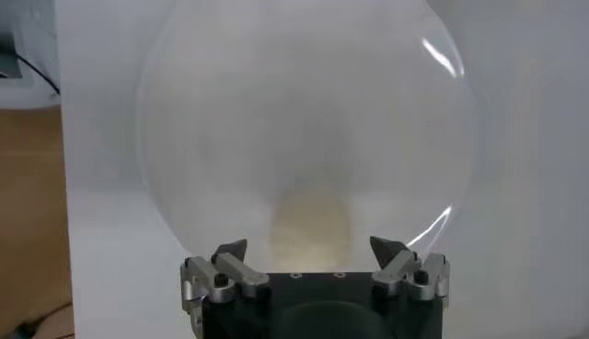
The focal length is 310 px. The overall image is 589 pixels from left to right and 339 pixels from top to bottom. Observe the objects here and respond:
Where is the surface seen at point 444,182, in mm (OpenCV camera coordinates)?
(158, 11, 329)

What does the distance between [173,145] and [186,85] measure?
52 millimetres

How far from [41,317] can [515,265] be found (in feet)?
4.17

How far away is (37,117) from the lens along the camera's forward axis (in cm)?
90.9

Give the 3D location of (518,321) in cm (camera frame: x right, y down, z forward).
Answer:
(27.0, 18.2, 37.0)

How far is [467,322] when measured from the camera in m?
0.36

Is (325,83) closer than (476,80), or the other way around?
(325,83)

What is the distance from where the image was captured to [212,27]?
0.26m

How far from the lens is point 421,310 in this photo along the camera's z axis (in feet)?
0.46

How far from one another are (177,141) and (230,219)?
3.36 inches

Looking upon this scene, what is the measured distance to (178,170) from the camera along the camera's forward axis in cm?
26.4

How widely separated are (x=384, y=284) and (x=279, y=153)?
0.17 meters

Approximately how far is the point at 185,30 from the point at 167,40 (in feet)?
0.06

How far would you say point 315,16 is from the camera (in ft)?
0.92

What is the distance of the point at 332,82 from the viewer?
0.965 feet

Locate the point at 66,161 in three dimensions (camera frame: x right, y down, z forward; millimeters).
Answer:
(-199, -10, 260)

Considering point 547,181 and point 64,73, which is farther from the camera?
point 547,181

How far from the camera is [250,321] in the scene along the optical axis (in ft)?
0.43

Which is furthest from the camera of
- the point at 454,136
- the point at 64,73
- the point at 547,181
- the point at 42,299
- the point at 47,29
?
the point at 42,299

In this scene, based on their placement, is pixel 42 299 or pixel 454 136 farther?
pixel 42 299

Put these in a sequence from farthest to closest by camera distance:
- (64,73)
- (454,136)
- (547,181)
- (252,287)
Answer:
(547,181)
(454,136)
(64,73)
(252,287)

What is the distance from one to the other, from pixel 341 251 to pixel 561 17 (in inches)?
14.21

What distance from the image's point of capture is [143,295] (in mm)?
282
